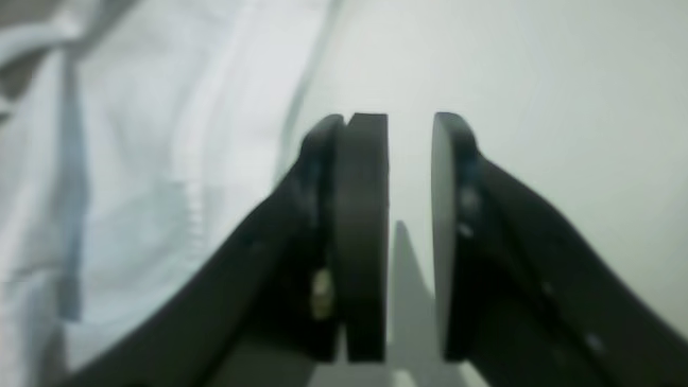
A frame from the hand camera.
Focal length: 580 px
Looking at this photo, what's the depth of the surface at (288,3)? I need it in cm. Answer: 17.9
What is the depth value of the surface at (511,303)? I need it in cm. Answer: 7.8
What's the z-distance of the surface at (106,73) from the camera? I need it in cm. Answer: 17.5
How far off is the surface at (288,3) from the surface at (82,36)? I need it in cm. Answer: 5.8
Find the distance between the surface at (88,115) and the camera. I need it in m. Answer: 0.169
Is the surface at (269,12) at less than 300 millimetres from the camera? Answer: Yes.
